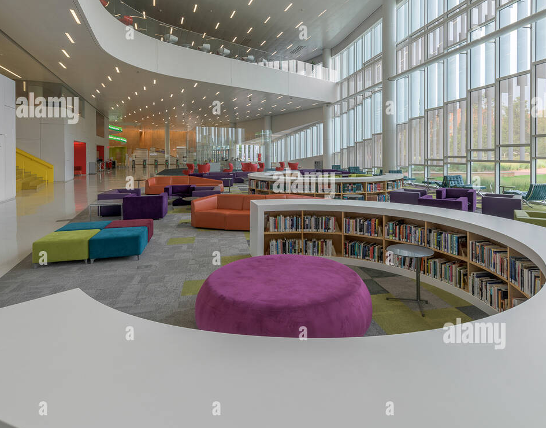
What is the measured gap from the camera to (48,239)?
6.58 m

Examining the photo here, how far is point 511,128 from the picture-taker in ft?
39.0

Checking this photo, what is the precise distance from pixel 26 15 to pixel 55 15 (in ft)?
2.68

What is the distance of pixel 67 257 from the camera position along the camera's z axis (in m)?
6.52

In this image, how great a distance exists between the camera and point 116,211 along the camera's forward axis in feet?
35.5

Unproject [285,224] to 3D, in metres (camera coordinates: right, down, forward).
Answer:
(0.23, 0.17, 6.88)

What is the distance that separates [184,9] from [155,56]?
17.4ft

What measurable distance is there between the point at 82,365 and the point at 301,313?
169 cm

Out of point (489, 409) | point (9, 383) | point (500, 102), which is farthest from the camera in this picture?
point (500, 102)

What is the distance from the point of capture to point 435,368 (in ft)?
4.91

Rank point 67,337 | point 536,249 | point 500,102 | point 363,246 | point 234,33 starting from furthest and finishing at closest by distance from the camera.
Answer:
1. point 234,33
2. point 500,102
3. point 363,246
4. point 536,249
5. point 67,337

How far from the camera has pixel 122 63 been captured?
15047mm

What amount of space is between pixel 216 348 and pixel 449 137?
15.1 meters

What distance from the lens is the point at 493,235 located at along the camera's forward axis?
4.25m

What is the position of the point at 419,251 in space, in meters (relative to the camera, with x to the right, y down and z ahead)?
(1.74, 0.45, 4.67)

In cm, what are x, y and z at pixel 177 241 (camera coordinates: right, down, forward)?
(-190, 55, 834)

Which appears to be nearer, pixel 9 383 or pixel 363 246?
pixel 9 383

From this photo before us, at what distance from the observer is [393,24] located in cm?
1714

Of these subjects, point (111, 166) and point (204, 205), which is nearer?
point (204, 205)

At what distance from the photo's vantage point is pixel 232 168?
29884 millimetres

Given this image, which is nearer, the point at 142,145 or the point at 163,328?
the point at 163,328

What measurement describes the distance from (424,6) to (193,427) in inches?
716

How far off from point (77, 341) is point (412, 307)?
387 centimetres
